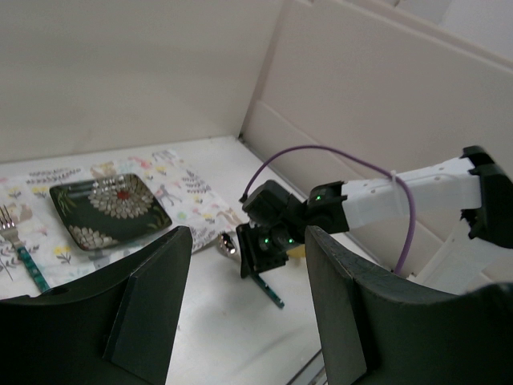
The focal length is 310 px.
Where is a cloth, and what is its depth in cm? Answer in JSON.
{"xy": [187, 200], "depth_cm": 78.2}
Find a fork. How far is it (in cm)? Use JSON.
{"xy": [8, 228], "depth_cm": 55.7}
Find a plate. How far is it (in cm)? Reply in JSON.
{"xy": [109, 212], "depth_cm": 66.0}
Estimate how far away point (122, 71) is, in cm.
72.1
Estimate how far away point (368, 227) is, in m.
0.929
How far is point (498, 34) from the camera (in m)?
0.905
